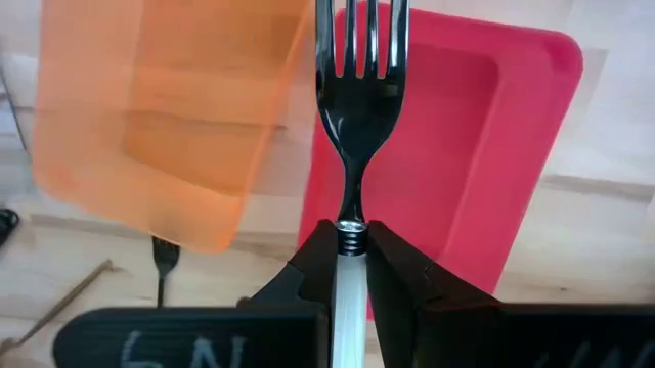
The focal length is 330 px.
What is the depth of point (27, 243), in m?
0.31
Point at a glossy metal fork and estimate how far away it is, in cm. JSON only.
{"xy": [360, 98], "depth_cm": 9.6}
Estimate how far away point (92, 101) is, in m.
0.25
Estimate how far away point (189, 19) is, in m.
0.23
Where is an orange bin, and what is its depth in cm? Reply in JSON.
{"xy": [167, 71], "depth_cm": 24.1}
